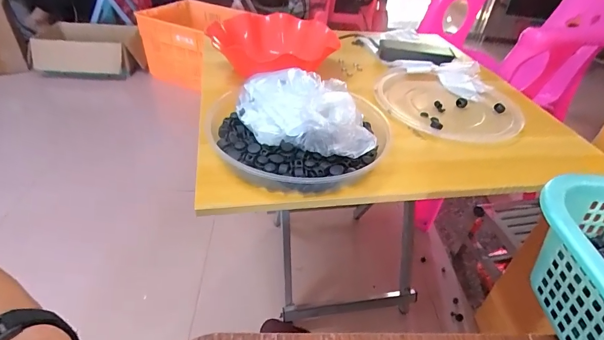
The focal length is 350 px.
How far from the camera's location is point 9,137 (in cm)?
166.6

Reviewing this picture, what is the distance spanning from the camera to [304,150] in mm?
427

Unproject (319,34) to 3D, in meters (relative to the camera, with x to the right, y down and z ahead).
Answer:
(0.036, -0.269, 0.703)

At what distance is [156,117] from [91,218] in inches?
27.16

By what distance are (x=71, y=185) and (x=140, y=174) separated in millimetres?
398

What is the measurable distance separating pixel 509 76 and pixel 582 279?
0.674m

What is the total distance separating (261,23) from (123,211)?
1.457 meters

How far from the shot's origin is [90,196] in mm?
1798

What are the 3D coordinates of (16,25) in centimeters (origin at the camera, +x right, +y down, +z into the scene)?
(-148.1, -75.2, 183.8)

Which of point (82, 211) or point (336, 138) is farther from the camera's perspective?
point (82, 211)

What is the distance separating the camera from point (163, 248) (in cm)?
182.8

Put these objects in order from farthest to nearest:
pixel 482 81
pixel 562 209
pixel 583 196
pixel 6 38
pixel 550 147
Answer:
pixel 6 38 > pixel 482 81 > pixel 550 147 > pixel 583 196 > pixel 562 209

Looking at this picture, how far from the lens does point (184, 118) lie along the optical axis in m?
1.531

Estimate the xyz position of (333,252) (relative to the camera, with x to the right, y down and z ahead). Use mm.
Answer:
(95, 252, 1078)

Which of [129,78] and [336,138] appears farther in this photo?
[129,78]

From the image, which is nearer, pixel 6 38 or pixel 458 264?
pixel 458 264

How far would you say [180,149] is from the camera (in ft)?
5.129

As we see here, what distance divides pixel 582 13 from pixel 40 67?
2192mm

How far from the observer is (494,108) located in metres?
0.597

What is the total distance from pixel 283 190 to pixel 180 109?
4.151 feet

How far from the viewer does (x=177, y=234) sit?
1.807m

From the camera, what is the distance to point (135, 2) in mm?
2070

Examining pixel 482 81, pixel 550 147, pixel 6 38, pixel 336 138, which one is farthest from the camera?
pixel 6 38
